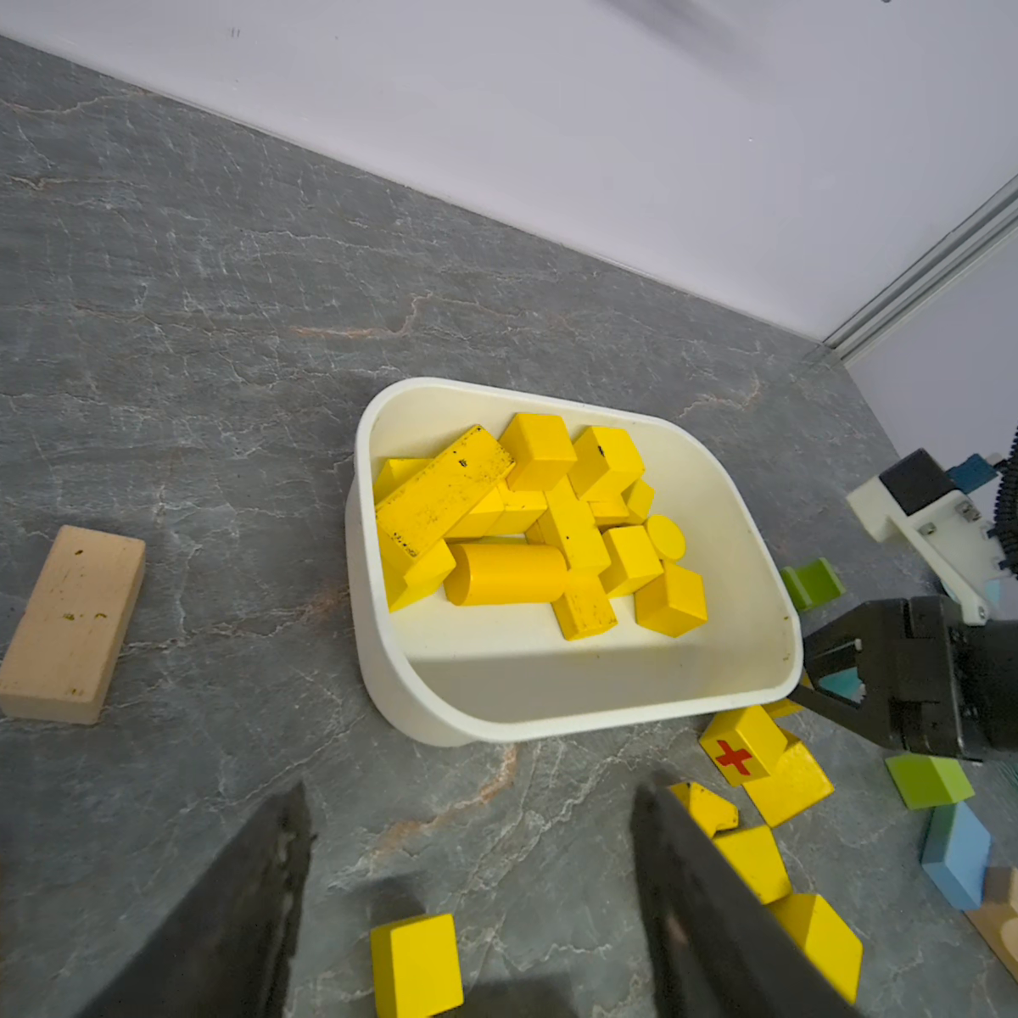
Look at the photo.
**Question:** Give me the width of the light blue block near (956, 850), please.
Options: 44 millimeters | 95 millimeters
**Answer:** 44 millimeters

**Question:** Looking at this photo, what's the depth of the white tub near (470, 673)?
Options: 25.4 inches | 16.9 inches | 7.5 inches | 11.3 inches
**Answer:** 11.3 inches

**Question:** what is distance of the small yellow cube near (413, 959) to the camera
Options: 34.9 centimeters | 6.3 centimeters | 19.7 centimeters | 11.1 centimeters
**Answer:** 19.7 centimeters

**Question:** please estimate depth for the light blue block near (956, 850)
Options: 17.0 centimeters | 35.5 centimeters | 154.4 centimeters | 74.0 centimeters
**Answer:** 35.5 centimeters

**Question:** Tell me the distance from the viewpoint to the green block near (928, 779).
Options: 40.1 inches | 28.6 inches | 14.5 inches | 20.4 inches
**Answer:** 14.5 inches

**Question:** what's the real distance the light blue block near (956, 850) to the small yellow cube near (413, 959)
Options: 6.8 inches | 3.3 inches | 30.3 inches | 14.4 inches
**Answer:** 14.4 inches

